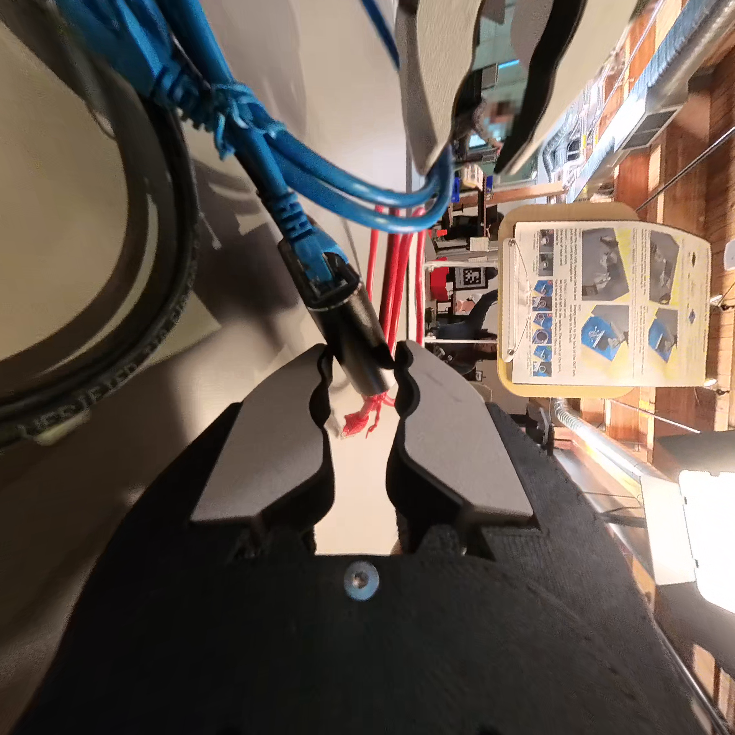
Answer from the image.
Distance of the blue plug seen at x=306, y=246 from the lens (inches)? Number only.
3.7
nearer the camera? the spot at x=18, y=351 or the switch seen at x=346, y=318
spot at x=18, y=351
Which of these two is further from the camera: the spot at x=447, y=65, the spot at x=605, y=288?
spot at x=605, y=288
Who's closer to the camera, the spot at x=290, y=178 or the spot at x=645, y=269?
spot at x=290, y=178
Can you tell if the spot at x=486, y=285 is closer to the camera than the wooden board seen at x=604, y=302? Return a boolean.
false
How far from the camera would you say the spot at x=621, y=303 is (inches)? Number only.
20.8
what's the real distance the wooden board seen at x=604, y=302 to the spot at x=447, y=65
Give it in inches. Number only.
22.1
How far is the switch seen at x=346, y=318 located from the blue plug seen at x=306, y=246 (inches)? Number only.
1.0
